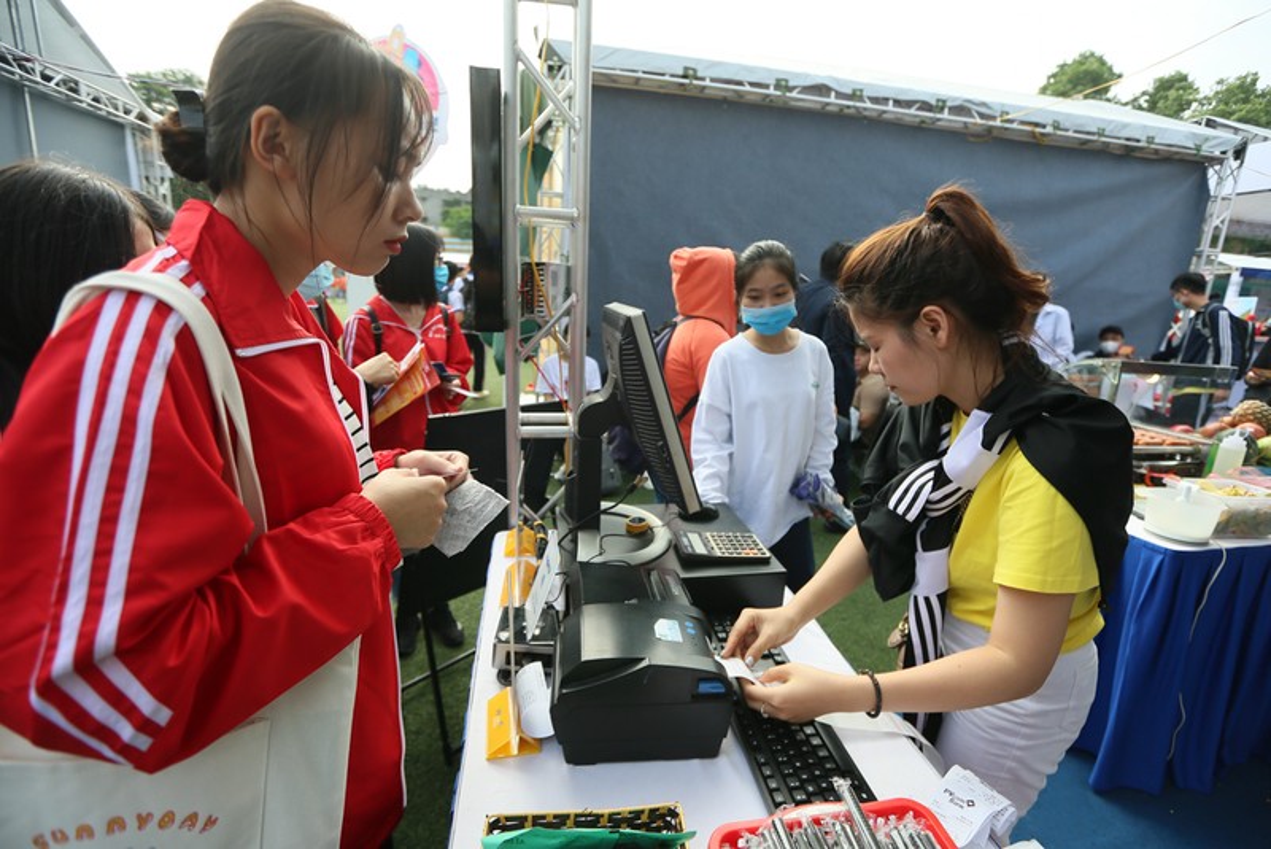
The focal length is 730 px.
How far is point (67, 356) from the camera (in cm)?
53.3
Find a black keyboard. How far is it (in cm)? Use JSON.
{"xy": [791, 751], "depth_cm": 87.6}
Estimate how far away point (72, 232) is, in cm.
81.0
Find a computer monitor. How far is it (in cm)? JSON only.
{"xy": [637, 414], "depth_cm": 105.8}
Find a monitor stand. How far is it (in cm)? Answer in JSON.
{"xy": [621, 539], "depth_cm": 120.8}
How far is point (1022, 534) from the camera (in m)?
0.84
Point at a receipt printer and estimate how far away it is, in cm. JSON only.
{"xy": [637, 684], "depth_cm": 81.6}
